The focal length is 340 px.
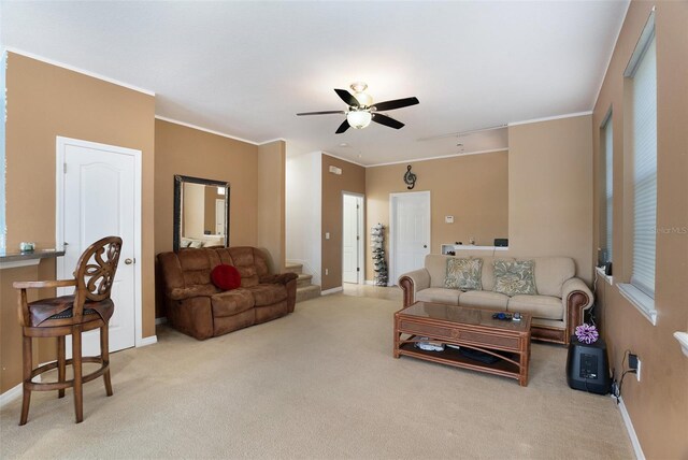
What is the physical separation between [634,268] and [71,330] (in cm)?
368

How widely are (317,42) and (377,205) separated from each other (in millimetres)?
5099

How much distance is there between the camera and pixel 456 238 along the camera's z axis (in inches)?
263

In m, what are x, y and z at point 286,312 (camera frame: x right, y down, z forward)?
(-0.83, 1.18, 4.92)

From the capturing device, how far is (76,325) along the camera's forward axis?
7.11 feet

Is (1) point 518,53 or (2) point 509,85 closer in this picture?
(1) point 518,53

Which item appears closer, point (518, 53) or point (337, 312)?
point (518, 53)

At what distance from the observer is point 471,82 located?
3.34 m

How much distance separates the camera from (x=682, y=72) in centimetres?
135

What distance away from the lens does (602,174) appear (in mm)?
3631

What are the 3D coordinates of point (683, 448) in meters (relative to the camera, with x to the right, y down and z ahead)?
(1.26, 0.81, 1.27)

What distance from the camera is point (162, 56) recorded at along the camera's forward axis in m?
2.88

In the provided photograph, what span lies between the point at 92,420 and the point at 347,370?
1.83m

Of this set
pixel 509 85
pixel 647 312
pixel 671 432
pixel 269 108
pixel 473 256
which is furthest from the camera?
pixel 473 256

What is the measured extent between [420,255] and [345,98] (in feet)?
15.5

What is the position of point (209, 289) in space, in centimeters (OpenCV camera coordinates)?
(-173, 76, 438)

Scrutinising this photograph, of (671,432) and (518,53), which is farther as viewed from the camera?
(518,53)

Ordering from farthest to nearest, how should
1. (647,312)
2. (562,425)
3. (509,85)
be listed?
1. (509,85)
2. (562,425)
3. (647,312)

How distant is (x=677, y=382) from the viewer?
135 centimetres

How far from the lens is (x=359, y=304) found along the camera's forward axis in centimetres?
564

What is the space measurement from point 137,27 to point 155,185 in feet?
7.68

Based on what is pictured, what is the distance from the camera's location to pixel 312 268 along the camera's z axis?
21.0 feet

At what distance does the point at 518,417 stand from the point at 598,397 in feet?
2.52
